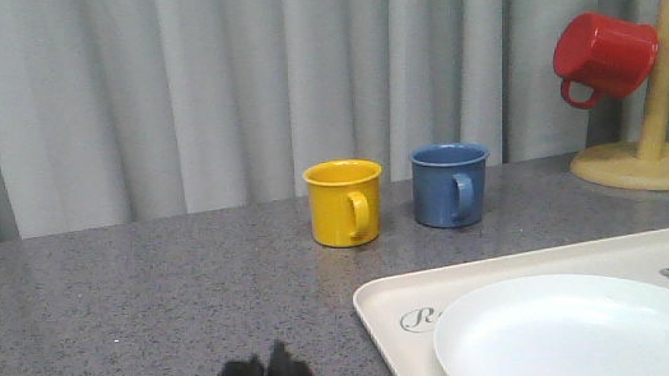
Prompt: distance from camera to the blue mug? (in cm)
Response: I'd say 60.7 centimeters.

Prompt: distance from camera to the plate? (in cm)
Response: I'd say 40.8 centimeters.

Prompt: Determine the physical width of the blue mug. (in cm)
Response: Looks like 6.8 centimeters.

